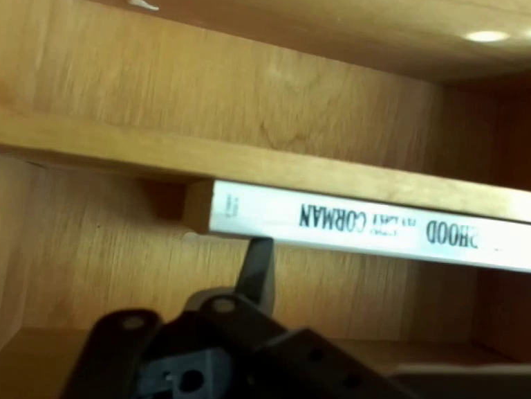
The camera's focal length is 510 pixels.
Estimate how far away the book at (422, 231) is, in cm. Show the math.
Real size ~ 1.7 cm
Edges: (419, 260), (426, 209)
Size in the image = sqrt((426 - 419)**2 + (260 - 209)**2) = 51 px
Distance = focal length * real size / size in the image = 510 * 1.7 / 51 = 17.0 cm
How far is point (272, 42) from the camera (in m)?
0.28
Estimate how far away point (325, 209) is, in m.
0.15
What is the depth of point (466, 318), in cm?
32.5
